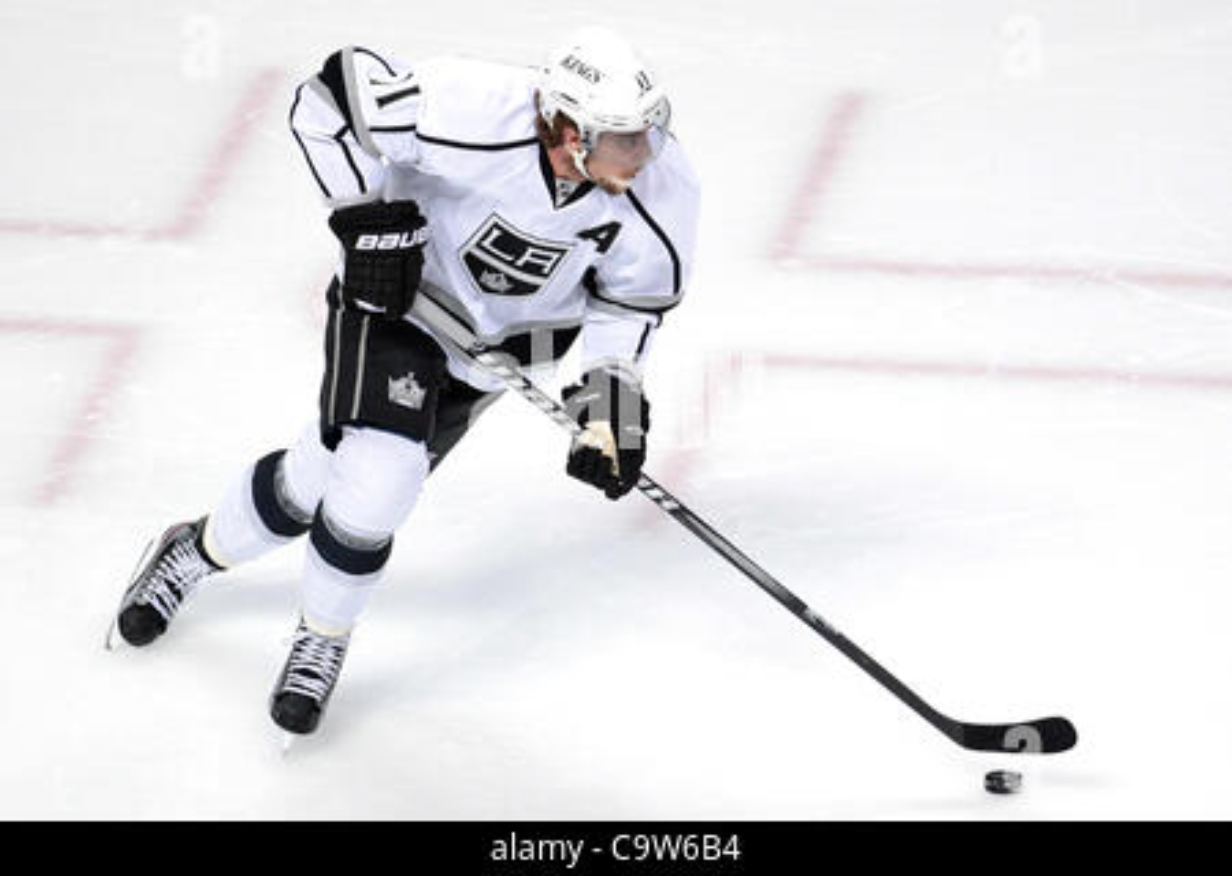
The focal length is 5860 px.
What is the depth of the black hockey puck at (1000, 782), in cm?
882.0
